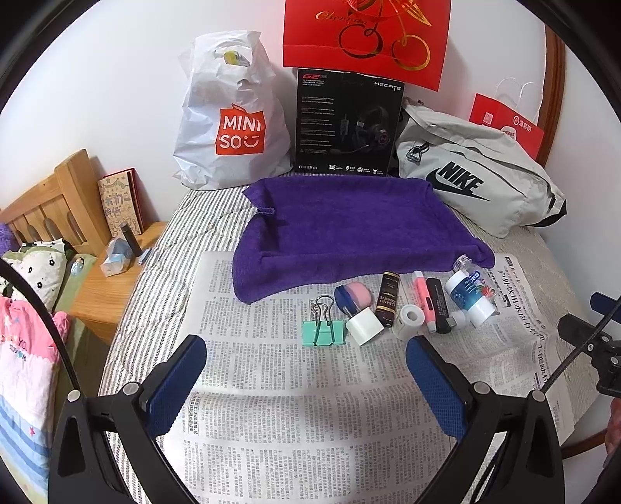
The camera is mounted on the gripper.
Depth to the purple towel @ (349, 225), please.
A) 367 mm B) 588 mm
A) 367 mm
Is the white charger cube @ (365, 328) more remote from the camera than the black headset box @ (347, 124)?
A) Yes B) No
B) No
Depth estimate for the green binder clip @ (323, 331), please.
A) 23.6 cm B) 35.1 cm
A) 23.6 cm
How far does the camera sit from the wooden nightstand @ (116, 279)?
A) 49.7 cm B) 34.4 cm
A) 49.7 cm
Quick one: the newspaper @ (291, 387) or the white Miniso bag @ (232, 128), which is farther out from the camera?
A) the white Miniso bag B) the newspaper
A) the white Miniso bag
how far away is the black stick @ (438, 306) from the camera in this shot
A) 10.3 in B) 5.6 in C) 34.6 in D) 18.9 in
A) 10.3 in
